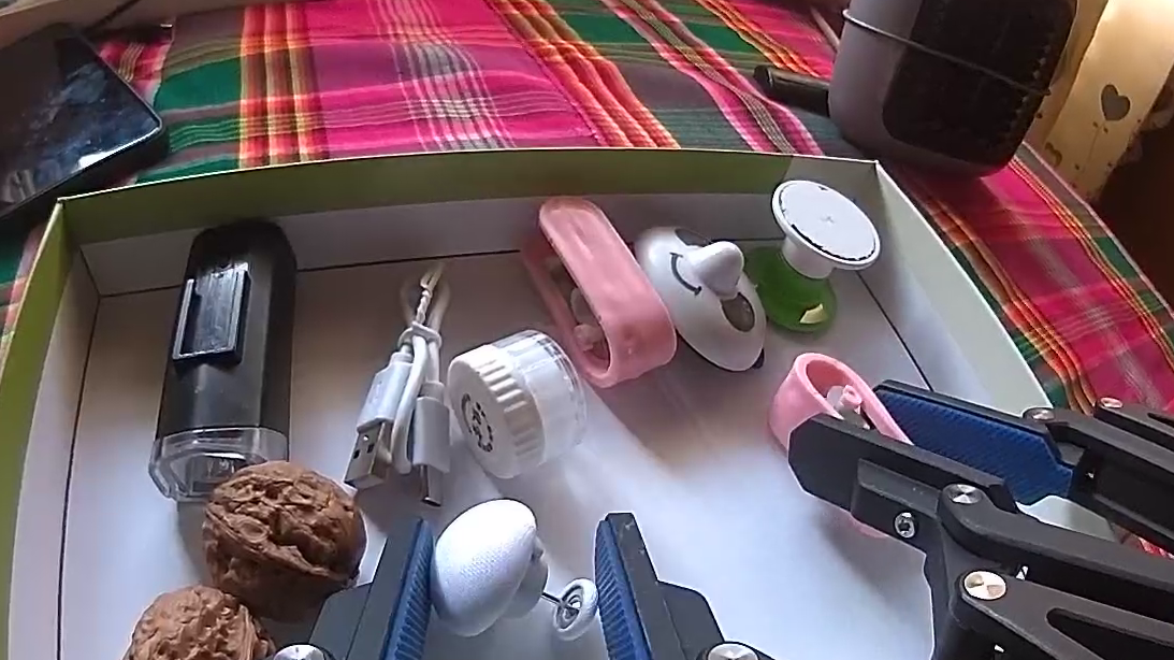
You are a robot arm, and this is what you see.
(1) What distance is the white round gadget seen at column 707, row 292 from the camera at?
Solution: approximately 0.157 metres
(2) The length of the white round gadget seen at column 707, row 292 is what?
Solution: approximately 0.041 metres
